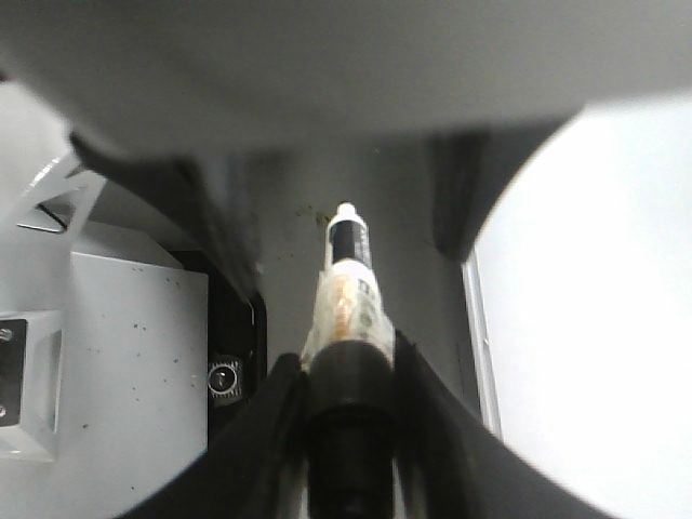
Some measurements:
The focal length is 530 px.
[request] I want the one farther from the camera, the spot at pixel (137, 315) or the spot at pixel (224, 158).
A: the spot at pixel (224, 158)
B: the spot at pixel (137, 315)
[reply] B
[request] Which is farther out, the spot at pixel (236, 243) or the spot at pixel (208, 397)?
A: the spot at pixel (208, 397)
B: the spot at pixel (236, 243)
[reply] A
[request] I want to know how far the spot at pixel (51, 275) is from the camera.
A: 29.8 cm
B: 55.5 cm
[reply] B
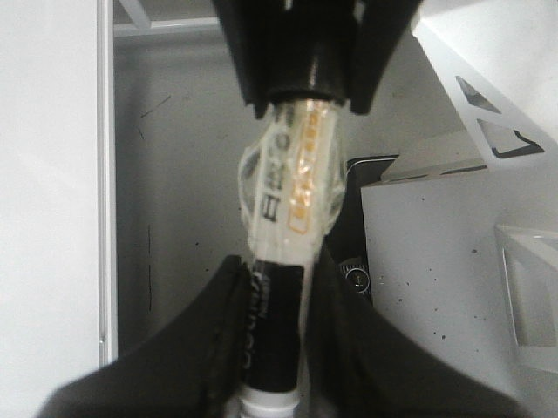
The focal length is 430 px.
[request] I want the one farther from the camera, the spot at pixel (106, 373) or the spot at pixel (314, 303).
A: the spot at pixel (106, 373)
B: the spot at pixel (314, 303)
[reply] B
[request] Which is farther out, the spot at pixel (182, 179) or the spot at pixel (513, 47)?
A: the spot at pixel (182, 179)
B: the spot at pixel (513, 47)
[reply] A
[request] I want to know how far the spot at pixel (44, 100) is from the camera.
A: 10.9 cm
B: 19.5 cm
C: 35.1 cm
[reply] C
